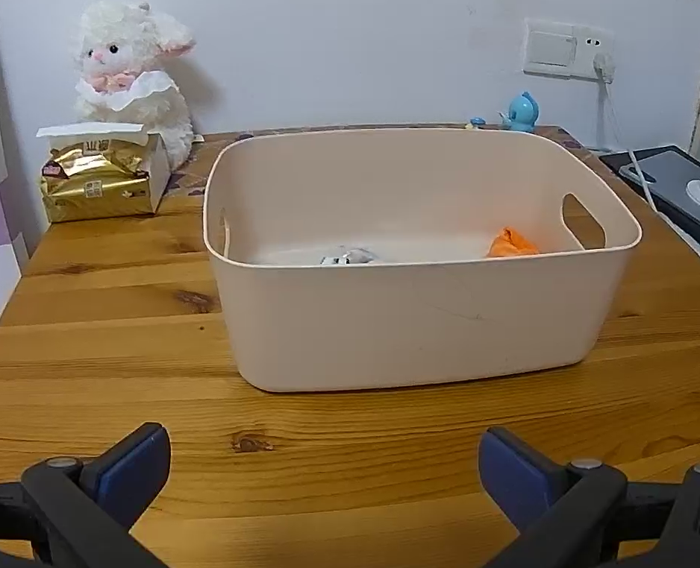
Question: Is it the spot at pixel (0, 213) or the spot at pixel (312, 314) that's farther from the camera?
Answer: The spot at pixel (0, 213).

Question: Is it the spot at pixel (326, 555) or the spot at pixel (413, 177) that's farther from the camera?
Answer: The spot at pixel (413, 177).

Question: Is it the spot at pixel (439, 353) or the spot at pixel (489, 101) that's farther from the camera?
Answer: The spot at pixel (489, 101).

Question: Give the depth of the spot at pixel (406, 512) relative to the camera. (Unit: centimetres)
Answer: 31.0 cm.

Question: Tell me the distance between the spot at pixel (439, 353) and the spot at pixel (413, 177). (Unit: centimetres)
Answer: 19.8 cm.

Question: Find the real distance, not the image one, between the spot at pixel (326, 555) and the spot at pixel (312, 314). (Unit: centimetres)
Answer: 14.1 cm.

